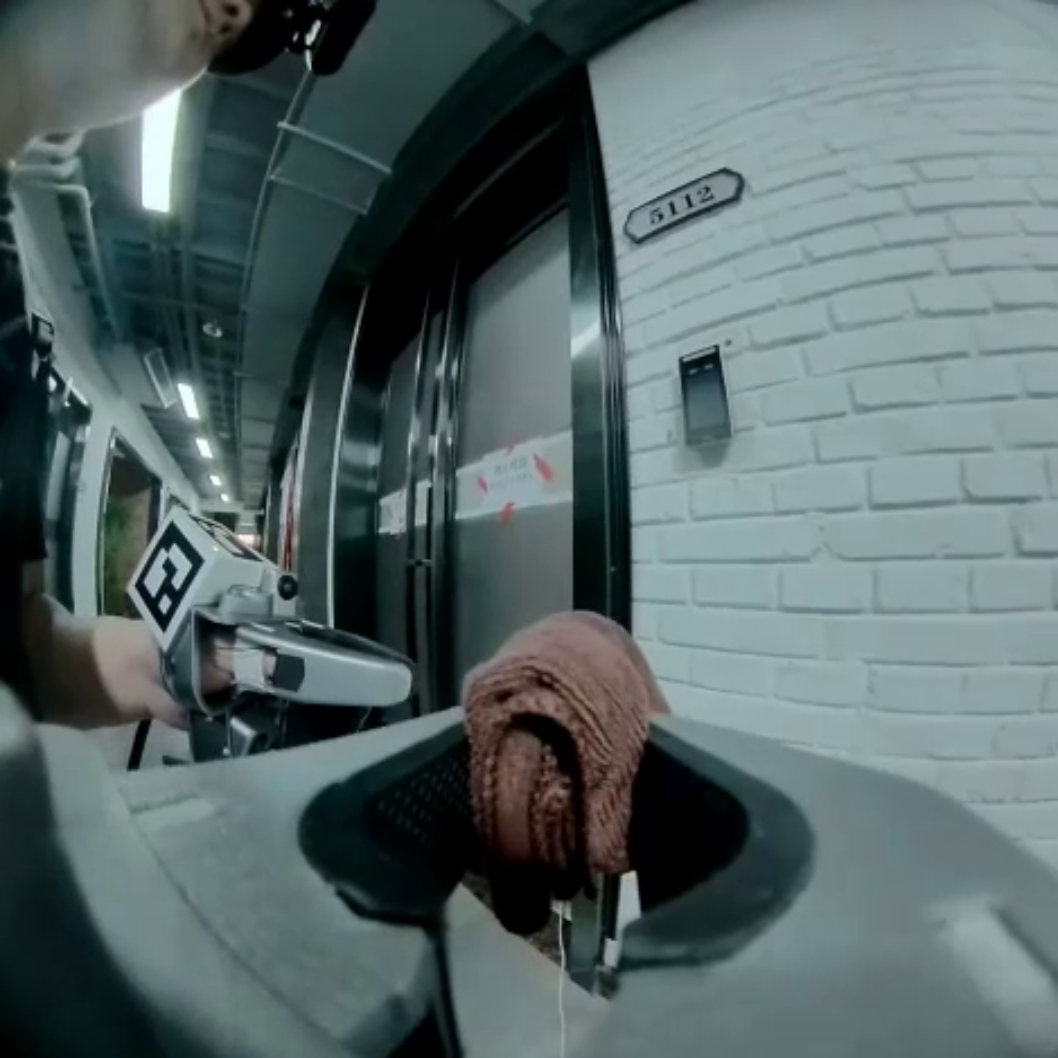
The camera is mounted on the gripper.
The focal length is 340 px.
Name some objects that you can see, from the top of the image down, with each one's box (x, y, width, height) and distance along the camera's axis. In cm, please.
- glass door: [433, 210, 140, 492]; 108.0 cm
- black card reader: [679, 345, 54, 102]; 47.5 cm

